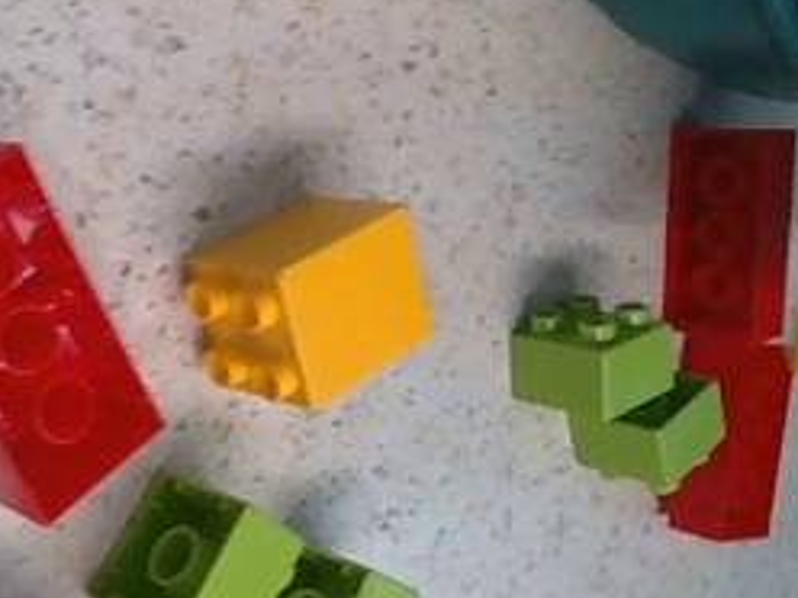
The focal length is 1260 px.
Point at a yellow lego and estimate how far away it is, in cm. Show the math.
Position in the image: (313, 297)
Opposite edges: (207, 354), (416, 253)
Size in the image = √((416 − 207)² + (354 − 253)²) = 232 px
True size ≈ 5.0 cm
Distance = focal length × true size ÷ size in the image = 1260 × 5.0 ÷ 232 = 27.2 cm
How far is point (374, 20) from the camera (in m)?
0.299
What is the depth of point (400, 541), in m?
0.327
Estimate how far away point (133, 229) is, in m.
0.262
